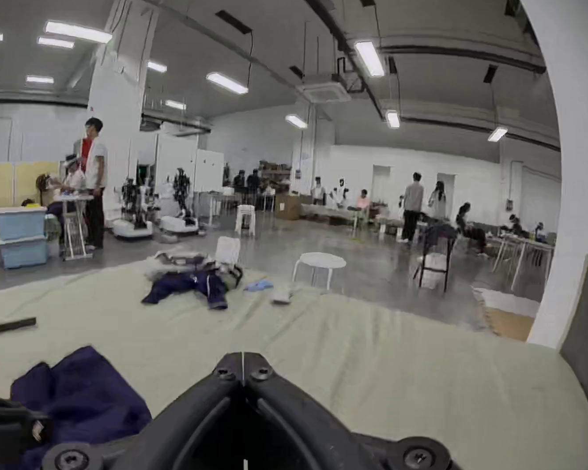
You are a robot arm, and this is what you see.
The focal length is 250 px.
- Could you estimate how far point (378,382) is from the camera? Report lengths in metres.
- ~0.501 metres
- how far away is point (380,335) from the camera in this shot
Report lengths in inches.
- ~28.5 inches
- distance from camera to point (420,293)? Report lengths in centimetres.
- ~258.7 centimetres
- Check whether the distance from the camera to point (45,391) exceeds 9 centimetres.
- yes
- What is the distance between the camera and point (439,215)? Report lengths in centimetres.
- ~558.5 centimetres
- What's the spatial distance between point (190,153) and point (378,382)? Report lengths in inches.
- ~231.6 inches
